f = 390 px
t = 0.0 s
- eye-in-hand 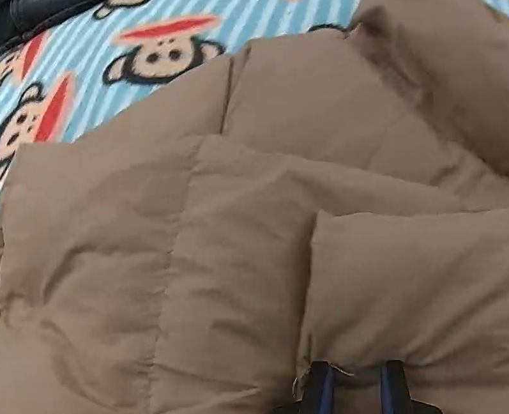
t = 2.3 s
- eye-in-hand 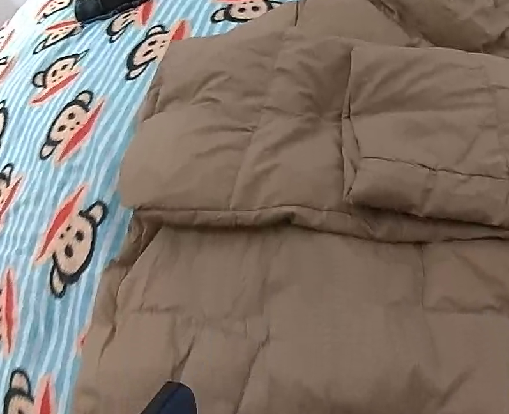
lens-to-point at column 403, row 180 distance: 206 millimeters
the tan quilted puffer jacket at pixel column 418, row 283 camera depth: 192 millimeters
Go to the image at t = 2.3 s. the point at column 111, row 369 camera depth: 209 millimeters
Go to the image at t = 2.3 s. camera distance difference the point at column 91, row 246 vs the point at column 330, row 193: 66 millimeters
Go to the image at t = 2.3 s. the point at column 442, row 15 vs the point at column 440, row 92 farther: the point at column 442, row 15
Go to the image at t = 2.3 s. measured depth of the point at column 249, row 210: 221 millimeters
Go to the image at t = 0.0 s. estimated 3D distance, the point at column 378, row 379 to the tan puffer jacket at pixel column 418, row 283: 31 millimeters
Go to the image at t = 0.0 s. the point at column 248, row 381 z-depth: 107 millimeters
